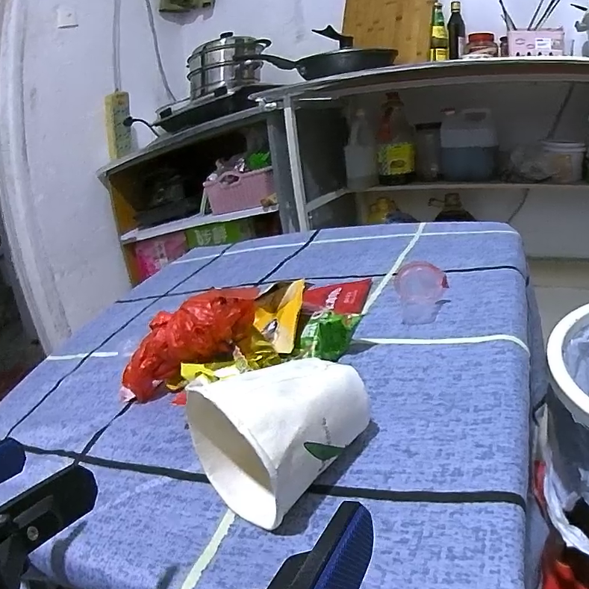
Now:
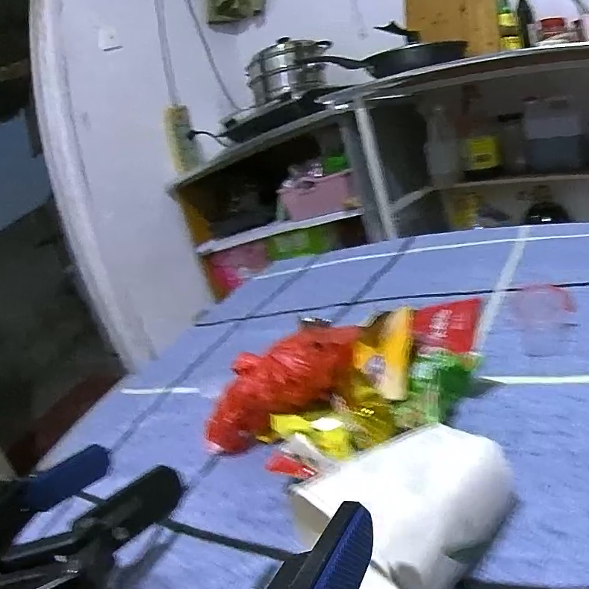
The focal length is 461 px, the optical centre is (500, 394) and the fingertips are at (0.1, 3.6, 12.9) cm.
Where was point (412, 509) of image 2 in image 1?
[279, 407]
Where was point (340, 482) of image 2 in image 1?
[222, 388]
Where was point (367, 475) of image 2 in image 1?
[246, 384]
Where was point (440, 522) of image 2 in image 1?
[302, 420]
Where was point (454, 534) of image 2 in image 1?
[312, 432]
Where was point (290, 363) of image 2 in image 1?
[199, 314]
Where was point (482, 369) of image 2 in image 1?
[361, 333]
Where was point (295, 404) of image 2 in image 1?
[201, 354]
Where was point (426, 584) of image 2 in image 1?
[286, 478]
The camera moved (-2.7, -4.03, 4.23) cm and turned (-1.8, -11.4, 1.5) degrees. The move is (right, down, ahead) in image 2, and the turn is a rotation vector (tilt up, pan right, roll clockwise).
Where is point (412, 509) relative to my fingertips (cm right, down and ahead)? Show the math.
Match in image 1: (279, 407)
Lens distortion: large, but it mostly cancels out here
With the camera's turn undone = (279, 407) rotated by (1.8, 11.4, -1.5) degrees = (384, 396)
Shift in y = 396 - 509 = -113 px
Pixels from centre = 396 - 394 = 2 px
Depth = (focal length * move down - pixels from centre * move ahead) / shift = (461 * (-4.03) - 2 * 4.23) / (-113) = (-1857.83 - 8.46) / (-113) = -1866.29 / (-113) = 16.5 cm
Right of the camera ≈ -3.3 cm
Down from the camera ≈ 4.3 cm
From the fingertips = (right, down, depth) - fingertips = (-3.3, 4.3, 16.5) - (0.1, 3.6, 12.9) = (-3.4, 0.7, 3.6) cm
Would the fingertips close on that exact spot? no
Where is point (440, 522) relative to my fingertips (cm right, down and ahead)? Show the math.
Match in image 1: (302, 420)
Lens distortion: large, but it mostly cancels out here
With the camera's turn undone = (302, 420) rotated by (1.8, 11.4, -1.5) degrees = (404, 408)
Shift in y = 408 - 522 = -114 px
Pixels from centre = 408 - 394 = 14 px
Depth = (focal length * move down - pixels from centre * move ahead) / shift = (461 * (-4.03) - 14 * 4.23) / (-114) = (-1857.83 - 59.22) / (-114) = -1917.05 / (-114) = 16.8 cm
Right of the camera ≈ -2.3 cm
Down from the camera ≈ 4.8 cm
From the fingertips = (right, down, depth) - fingertips = (-2.3, 4.8, 16.8) - (0.1, 3.6, 12.9) = (-2.4, 1.2, 3.9) cm
Would the fingertips close on that exact spot? no
